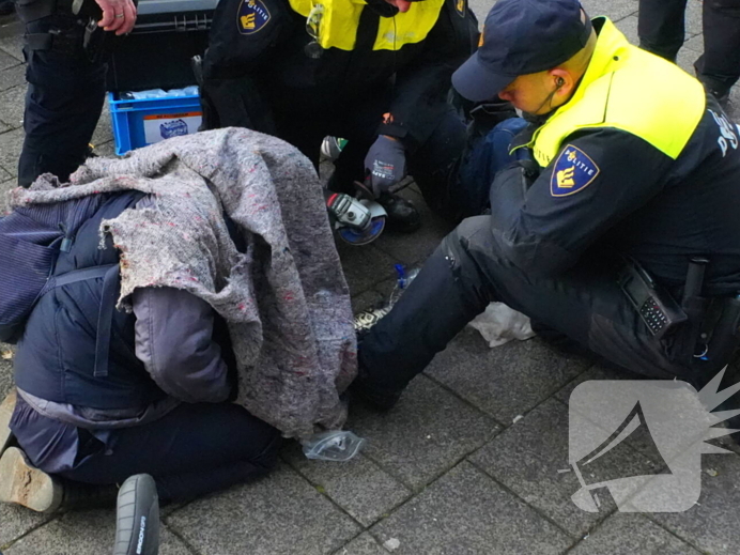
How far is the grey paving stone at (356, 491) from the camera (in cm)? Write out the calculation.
Opposite edges: (299, 456), (368, 526)
Real span ~ 25.6 cm
Span in the image = sqrt((368 - 299)**2 + (526 - 456)**2) = 98 px
Focal length ~ 1000 px
Depth = focal length * real span / span in the image = 1000 * 25.6 / 98 = 261.2 cm
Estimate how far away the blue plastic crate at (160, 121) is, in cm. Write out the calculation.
Opposite edges: (111, 125), (202, 112)
Real span ~ 35.8 cm
Span in the image = sqrt((202 - 111)**2 + (125 - 112)**2) = 92 px
Depth = focal length * real span / span in the image = 1000 * 35.8 / 92 = 389.1 cm
